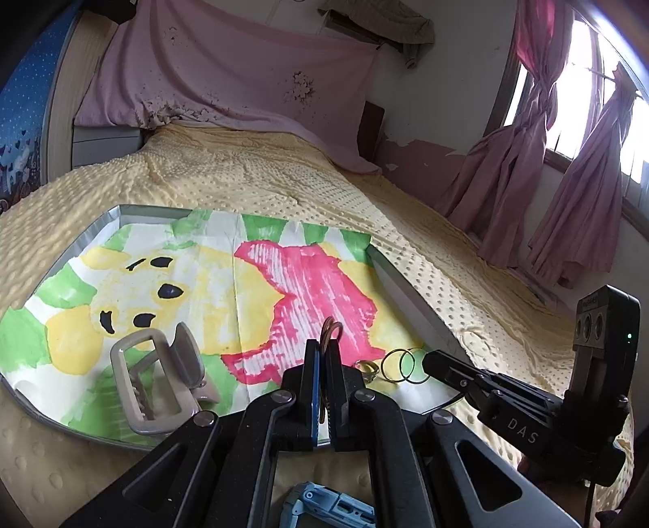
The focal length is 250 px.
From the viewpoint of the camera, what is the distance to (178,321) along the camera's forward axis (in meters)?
0.167

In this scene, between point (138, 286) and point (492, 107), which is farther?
point (492, 107)

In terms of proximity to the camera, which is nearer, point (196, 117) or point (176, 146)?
point (176, 146)

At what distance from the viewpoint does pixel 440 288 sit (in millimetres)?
382

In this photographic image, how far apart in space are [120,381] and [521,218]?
1.172 m

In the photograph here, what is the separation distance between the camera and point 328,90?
49.92 inches

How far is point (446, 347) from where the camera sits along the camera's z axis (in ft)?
0.716

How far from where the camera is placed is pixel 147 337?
4.44 inches

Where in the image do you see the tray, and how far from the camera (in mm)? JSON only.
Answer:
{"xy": [410, 293], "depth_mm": 279}

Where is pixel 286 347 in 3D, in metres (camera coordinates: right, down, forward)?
(-0.026, 0.049, 0.186)

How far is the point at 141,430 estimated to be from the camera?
0.074m

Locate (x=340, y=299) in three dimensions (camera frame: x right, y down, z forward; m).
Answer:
(0.022, 0.017, 0.268)

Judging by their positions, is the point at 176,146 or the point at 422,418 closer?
the point at 422,418

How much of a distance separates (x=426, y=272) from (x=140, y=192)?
1.610ft

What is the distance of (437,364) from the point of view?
0.535 feet

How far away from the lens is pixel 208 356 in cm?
15.4

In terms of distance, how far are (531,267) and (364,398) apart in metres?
1.013

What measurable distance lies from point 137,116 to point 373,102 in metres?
1.506
